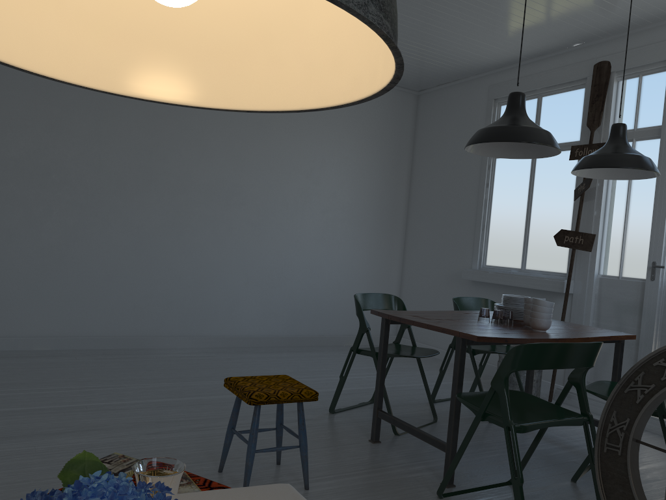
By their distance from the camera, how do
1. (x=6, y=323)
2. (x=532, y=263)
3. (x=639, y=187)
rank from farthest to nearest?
1. (x=532, y=263)
2. (x=6, y=323)
3. (x=639, y=187)

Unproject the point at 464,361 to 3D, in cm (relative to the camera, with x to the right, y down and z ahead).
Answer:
(77, 60, 341)

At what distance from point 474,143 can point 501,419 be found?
1885 mm

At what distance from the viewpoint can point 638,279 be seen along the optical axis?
5.39 meters

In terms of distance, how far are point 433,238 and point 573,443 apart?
150 inches

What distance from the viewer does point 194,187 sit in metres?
6.78

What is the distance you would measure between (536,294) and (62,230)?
16.9 ft

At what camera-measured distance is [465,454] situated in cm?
400

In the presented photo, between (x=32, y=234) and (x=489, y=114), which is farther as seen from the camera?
(x=489, y=114)

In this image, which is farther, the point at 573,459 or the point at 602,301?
the point at 602,301

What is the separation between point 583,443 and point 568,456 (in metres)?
0.43

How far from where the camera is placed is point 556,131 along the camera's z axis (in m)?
6.30

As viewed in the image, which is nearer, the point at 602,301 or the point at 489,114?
the point at 602,301

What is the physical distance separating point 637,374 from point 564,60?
4.45 meters

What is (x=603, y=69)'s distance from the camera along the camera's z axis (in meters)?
5.74

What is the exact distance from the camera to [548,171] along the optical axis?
6.36m

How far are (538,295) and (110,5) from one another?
19.7 feet

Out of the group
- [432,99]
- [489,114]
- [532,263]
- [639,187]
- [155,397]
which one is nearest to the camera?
[155,397]

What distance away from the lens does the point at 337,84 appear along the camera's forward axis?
0.92 metres

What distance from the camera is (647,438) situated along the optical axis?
479 centimetres

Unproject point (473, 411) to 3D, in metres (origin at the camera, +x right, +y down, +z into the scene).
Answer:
(0.75, 0.80, 3.08)

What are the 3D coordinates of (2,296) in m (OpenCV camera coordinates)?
(-3.36, 0.37, 5.87)

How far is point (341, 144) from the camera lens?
775cm
